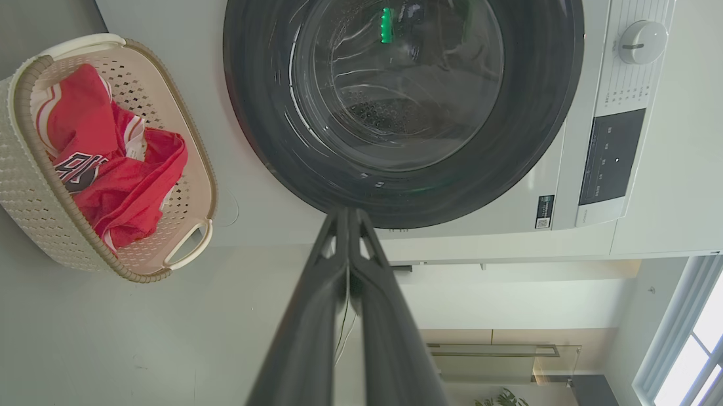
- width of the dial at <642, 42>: 5.9 centimeters.
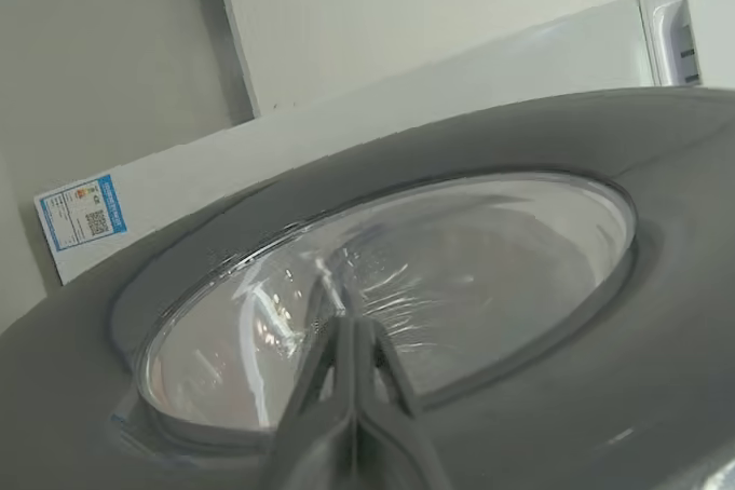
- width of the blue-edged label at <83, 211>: 7.0 centimeters.
